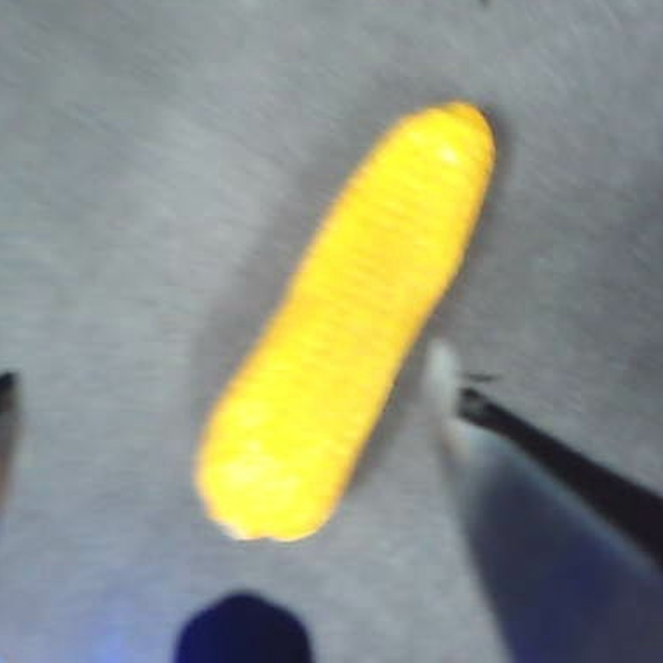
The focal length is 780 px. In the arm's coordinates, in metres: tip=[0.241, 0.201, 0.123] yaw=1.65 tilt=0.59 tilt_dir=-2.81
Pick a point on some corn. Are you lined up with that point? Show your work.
Corn: pixel (351, 304)
Spot straight below the gripper: (275, 395)
Error right in the picture ~ 0.020 m
Error up in the picture ~ 0.024 m
Picture right, in the arm's axes = (cos(yaw), sin(yaw)) = (cos(1.65), sin(1.65)) = (-0.079, 0.997)
Picture up, in the arm's axes = (-sin(yaw), cos(yaw)) = (-0.997, -0.079)
Move = error right * picture right + error up * picture up = 0.020 * (-0.079, 0.997) + 0.024 * (-0.997, -0.079) = (-0.026, 0.018) m
Goal = tip + move = (0.241, 0.201) + (-0.026, 0.018) = (0.215, 0.219) m
Length of the move = sqrt((-0.026)**2 + 0.018**2) = 0.032 m
Lined up (within 0.02 m)? 0.032 >= 0.02, so no
